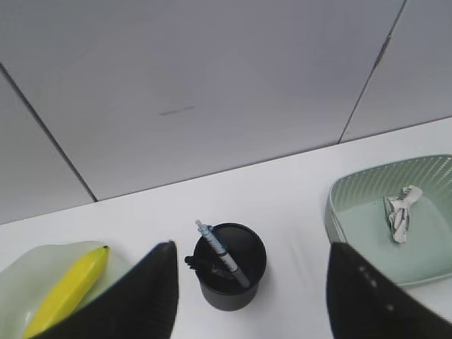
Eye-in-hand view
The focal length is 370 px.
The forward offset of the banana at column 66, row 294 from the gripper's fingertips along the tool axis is 259 millimetres.
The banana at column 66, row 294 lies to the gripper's left.
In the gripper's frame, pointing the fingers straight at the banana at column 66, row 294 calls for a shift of 211 millimetres to the left and 220 millimetres down.
